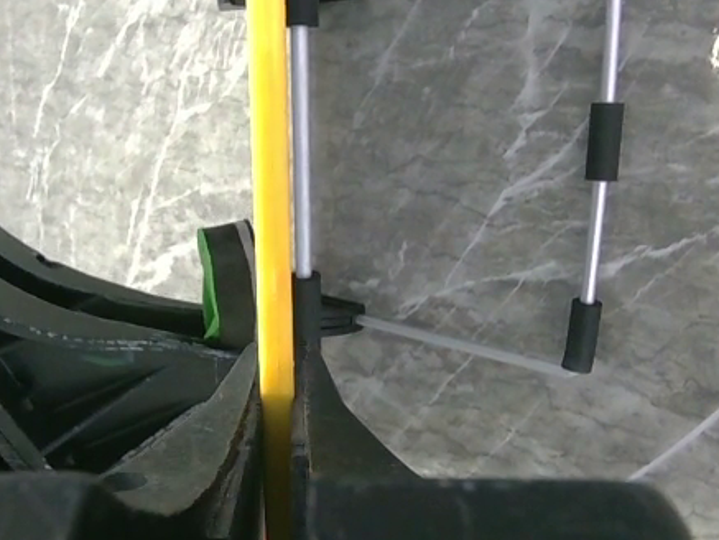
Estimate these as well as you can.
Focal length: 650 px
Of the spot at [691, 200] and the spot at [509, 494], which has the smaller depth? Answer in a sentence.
Comparing the spot at [691, 200] with the spot at [509, 494], the nearer to the camera is the spot at [509, 494].
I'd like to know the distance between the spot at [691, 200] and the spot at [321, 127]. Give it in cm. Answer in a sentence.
Taking depth into account, the spot at [691, 200] and the spot at [321, 127] are 16.0 centimetres apart.
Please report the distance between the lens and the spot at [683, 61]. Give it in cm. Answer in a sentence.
The distance between the camera and the spot at [683, 61] comes out to 21.4 centimetres.
